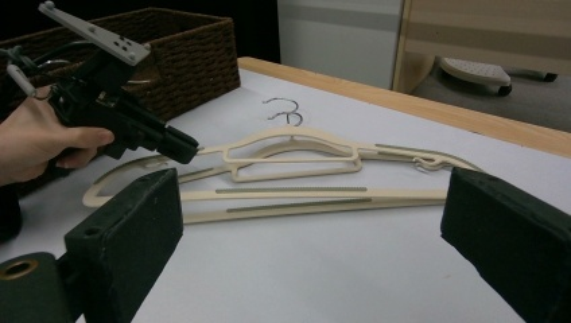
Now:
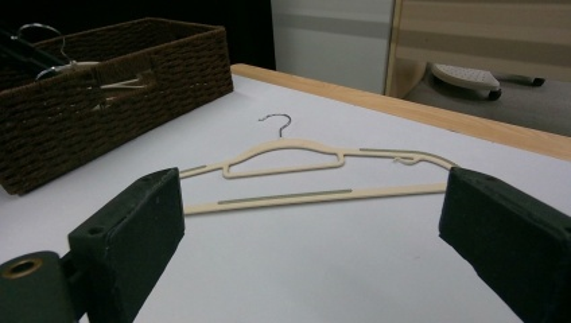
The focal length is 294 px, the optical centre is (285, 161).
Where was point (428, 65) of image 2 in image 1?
[437, 59]
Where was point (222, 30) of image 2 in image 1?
[230, 21]
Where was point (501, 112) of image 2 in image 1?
[512, 108]
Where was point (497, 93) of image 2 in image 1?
[508, 89]
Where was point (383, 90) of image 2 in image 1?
[390, 85]
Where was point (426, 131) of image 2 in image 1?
[448, 132]
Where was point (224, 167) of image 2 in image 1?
[232, 171]
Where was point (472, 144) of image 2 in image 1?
[498, 148]
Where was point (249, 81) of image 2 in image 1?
[257, 76]
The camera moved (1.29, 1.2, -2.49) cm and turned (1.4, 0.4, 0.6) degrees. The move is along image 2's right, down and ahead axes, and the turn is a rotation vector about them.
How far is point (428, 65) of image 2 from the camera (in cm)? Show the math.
Same point in image 1: (437, 59)
Lens distortion: small
With the camera's turn undone = (437, 59) rotated by (-1.4, -0.4, -0.6) degrees = (432, 66)
Parallax in x = 432 − 428 = 4 px, too small to triangulate
Depth ≈ 195.5 cm
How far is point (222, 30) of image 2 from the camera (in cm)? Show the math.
Same point in image 1: (230, 21)
Lens distortion: small
With the camera's turn undone = (230, 21) rotated by (-1.4, -0.4, -0.6) degrees = (227, 30)
Parallax in x = 227 − 222 = 5 px, too small to triangulate
Depth ≈ 50.6 cm
